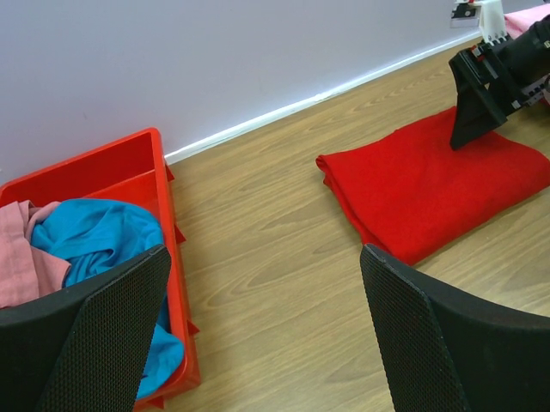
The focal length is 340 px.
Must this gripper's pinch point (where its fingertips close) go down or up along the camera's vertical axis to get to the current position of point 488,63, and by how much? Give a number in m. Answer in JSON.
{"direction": "up", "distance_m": 0.197}

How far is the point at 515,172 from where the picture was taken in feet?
1.363

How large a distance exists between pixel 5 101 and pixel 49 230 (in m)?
0.250

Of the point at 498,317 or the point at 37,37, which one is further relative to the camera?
the point at 37,37

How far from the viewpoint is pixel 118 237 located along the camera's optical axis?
1.308 ft

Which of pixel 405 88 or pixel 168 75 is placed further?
pixel 405 88

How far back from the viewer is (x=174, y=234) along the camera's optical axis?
42.4 centimetres

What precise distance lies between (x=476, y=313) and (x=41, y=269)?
1.409ft

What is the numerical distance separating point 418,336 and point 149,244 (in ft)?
1.135

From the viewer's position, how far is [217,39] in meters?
0.549

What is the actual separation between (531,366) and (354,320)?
347 mm

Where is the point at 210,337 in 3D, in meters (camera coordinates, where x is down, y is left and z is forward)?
(0.154, 0.080, 0.403)

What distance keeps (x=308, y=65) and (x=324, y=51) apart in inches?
1.49

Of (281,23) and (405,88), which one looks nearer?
(281,23)

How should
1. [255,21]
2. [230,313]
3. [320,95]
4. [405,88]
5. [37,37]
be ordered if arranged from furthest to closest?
[320,95], [405,88], [255,21], [37,37], [230,313]

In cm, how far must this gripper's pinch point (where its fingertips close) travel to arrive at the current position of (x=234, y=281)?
31.1

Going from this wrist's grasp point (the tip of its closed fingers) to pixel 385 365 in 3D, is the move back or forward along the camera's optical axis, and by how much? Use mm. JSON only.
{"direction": "back", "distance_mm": 29}

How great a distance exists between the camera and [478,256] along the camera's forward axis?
1.299ft

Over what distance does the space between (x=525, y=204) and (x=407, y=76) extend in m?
0.345

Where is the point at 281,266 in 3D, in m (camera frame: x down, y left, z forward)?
(0.074, -0.006, 0.445)

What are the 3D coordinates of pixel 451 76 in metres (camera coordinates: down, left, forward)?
(-0.248, -0.325, 0.620)

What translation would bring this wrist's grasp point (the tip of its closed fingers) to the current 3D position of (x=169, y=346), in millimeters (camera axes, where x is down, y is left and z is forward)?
(110, 95, 166)

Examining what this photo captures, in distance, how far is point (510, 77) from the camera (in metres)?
0.392

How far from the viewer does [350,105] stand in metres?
0.632

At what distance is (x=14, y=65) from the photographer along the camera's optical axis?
481 mm

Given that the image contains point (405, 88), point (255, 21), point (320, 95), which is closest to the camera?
point (255, 21)

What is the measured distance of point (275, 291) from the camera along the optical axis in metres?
0.424
